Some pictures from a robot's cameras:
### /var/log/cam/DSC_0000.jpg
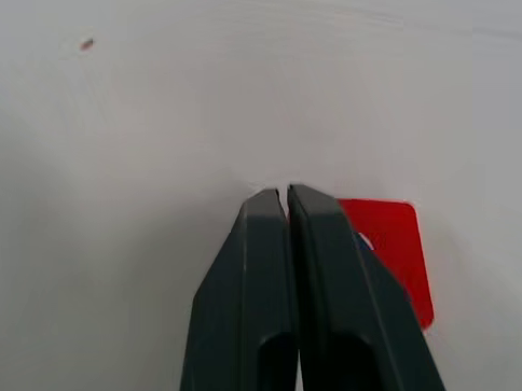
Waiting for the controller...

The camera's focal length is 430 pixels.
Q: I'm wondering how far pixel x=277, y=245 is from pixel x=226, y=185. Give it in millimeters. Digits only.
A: 58
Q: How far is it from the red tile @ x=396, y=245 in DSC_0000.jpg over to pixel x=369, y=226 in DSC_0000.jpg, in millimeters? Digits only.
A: 8
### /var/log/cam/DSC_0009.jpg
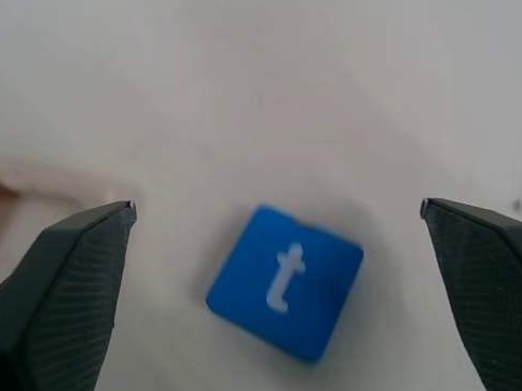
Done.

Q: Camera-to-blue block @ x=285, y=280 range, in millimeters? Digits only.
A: 116
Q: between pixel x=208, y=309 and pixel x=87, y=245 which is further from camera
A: pixel x=208, y=309
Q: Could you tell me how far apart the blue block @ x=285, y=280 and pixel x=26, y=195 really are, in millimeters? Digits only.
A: 92
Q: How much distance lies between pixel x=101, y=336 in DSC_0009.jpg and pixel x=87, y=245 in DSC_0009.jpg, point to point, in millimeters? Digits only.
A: 19
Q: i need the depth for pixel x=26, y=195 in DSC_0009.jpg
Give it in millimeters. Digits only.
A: 141
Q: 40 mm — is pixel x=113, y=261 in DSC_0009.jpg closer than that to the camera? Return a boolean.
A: False
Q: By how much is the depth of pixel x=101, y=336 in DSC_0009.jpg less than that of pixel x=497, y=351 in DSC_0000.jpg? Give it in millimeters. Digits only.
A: 32
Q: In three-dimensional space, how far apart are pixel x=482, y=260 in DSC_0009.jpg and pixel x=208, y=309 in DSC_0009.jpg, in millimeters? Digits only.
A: 76
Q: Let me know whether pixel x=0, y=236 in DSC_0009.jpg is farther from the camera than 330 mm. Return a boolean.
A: False
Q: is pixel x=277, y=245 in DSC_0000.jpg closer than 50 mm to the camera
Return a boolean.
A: False
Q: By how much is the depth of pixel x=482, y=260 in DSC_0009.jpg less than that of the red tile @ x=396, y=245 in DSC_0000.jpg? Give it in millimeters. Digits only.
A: 32
